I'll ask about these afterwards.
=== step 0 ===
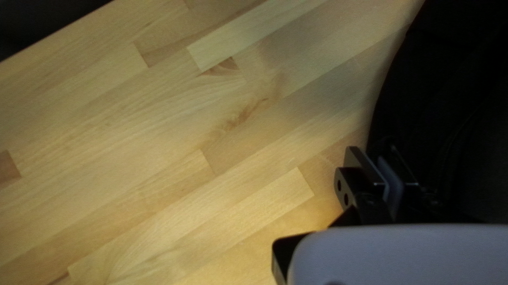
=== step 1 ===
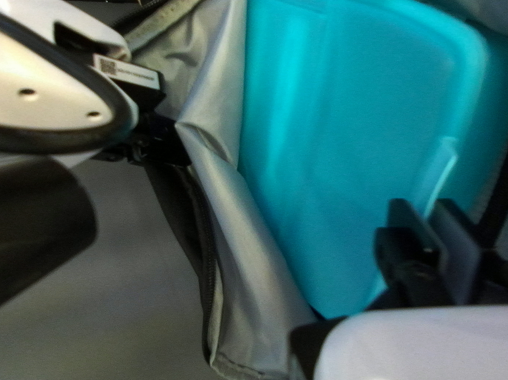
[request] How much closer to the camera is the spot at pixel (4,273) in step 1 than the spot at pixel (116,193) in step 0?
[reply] 153 millimetres
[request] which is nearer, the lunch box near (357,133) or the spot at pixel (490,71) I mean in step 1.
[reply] the spot at pixel (490,71)
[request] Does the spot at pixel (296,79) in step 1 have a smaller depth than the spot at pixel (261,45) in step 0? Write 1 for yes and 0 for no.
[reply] 1
